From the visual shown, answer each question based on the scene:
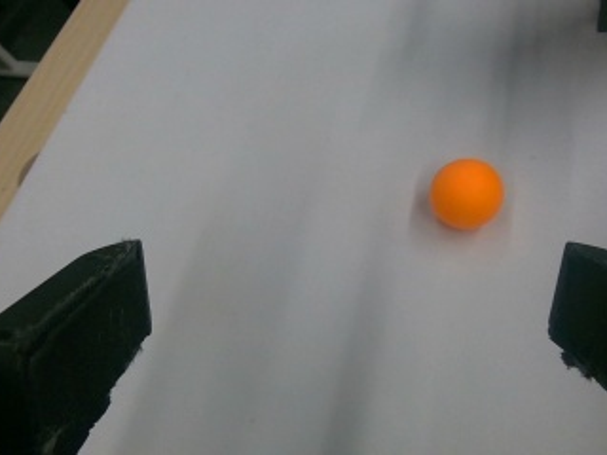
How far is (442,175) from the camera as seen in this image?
0.23 metres

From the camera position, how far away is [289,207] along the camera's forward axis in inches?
11.09

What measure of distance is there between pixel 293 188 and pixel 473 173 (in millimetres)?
120

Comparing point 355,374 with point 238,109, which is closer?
point 355,374

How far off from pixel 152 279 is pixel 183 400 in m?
0.08

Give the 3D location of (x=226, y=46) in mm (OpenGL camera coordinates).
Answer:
(-67, 159, -363)

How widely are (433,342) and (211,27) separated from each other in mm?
328

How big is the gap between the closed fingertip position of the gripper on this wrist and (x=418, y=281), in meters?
0.14

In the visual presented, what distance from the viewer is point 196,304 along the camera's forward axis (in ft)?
0.87

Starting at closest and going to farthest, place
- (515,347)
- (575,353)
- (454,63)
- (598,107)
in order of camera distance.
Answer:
(575,353) → (515,347) → (598,107) → (454,63)

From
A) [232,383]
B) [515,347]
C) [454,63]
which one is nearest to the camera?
[515,347]

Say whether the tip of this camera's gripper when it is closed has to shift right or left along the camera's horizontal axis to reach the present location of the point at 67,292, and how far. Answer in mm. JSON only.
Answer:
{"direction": "left", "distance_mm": 50}

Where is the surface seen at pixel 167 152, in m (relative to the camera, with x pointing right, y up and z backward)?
(-0.106, 0.059, -0.325)

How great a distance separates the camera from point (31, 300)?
2.56 inches

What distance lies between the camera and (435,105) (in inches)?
11.48

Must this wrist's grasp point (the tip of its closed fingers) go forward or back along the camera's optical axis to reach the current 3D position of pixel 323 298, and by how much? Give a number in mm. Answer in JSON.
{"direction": "forward", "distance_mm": 137}

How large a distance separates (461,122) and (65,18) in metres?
1.94

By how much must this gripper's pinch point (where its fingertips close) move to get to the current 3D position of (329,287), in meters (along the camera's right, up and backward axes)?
(0.004, -0.029, -0.139)

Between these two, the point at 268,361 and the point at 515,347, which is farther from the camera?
the point at 268,361

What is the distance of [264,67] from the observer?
0.34 m

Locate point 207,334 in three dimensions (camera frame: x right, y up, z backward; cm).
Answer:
(-5.9, -6.6, -25.6)

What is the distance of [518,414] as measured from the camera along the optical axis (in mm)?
203

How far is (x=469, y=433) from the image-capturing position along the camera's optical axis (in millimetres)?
205

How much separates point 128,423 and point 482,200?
0.24 meters

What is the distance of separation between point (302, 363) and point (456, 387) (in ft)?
0.28

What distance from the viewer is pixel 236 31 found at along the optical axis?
1.206ft

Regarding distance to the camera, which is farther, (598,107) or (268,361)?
(598,107)
